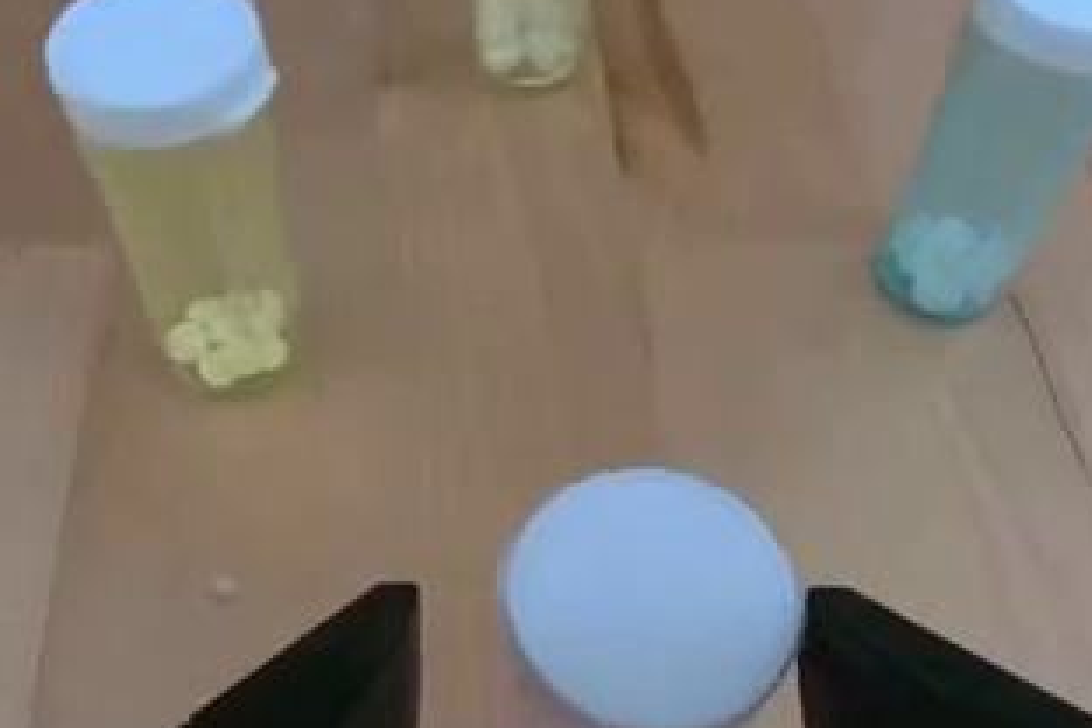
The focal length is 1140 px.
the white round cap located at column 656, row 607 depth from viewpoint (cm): 9.9
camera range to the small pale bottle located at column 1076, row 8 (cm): 15.0
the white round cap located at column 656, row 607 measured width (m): 0.026
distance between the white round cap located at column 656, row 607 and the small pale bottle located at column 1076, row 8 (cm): 10.9
